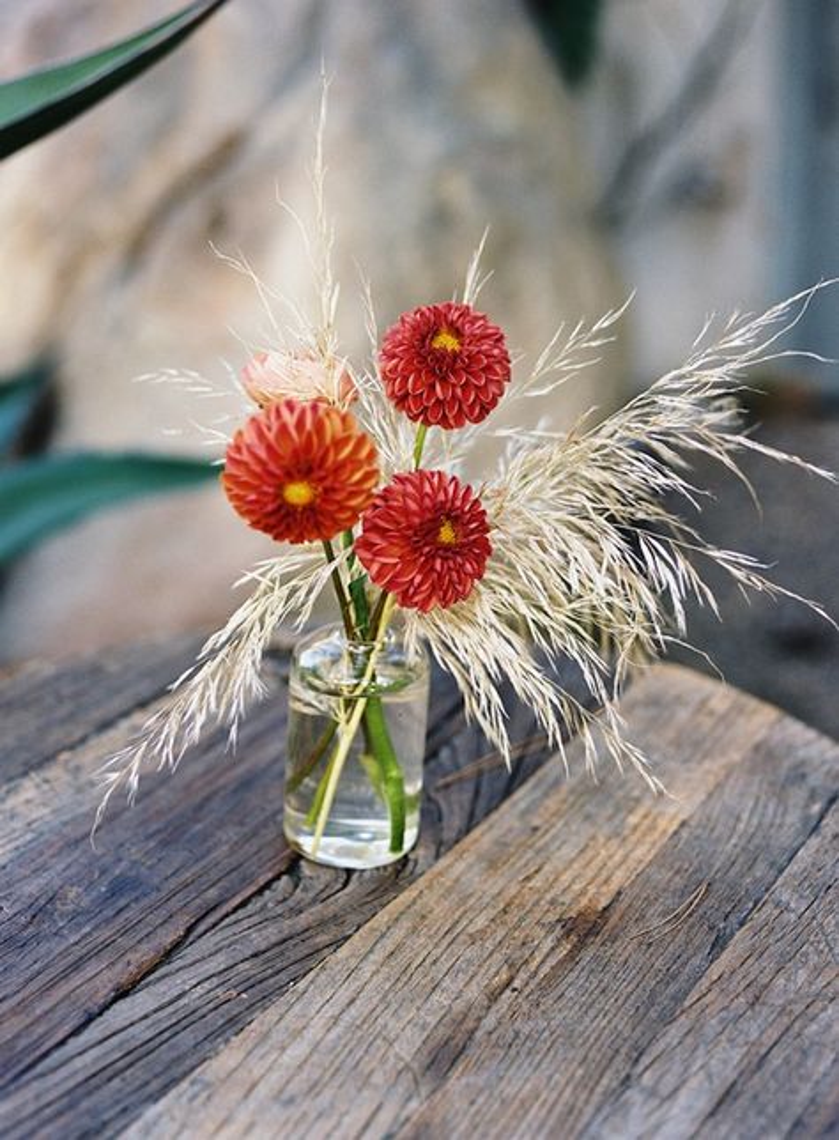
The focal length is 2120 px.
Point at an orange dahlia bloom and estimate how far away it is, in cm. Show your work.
Position in the image: (301, 471)
Edges: (222, 477), (377, 466)
Apparent size = sqrt((377 - 222)**2 + (477 - 466)**2) = 155 px
Real size ~ 6.2 cm
Depth = focal length * real size / apparent size = 2120 * 6.2 / 155 = 84.8 cm
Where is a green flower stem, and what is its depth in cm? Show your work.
Position in the image: (349, 733)
Edges: (312, 854), (392, 597)
Apparent size = sqrt((392 - 312)**2 + (854 - 597)**2) = 269 px
Real size ~ 12.1 cm
Depth = focal length * real size / apparent size = 2120 * 12.1 / 269 = 95.4 cm
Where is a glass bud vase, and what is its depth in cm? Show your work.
Position in the image: (354, 749)
Edges: (349, 866), (360, 641)
Apparent size = sqrt((360 - 349)**2 + (866 - 641)**2) = 225 px
Real size ~ 10.3 cm
Depth = focal length * real size / apparent size = 2120 * 10.3 / 225 = 97.0 cm
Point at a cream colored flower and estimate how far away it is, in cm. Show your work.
Position in the image: (296, 379)
Edges: (243, 374), (354, 385)
Apparent size = sqrt((354 - 243)**2 + (385 - 374)**2) = 112 px
Real size ~ 4.7 cm
Depth = focal length * real size / apparent size = 2120 * 4.7 / 112 = 89.0 cm
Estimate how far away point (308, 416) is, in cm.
83.7
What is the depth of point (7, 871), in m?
0.981
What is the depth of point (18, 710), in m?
1.126
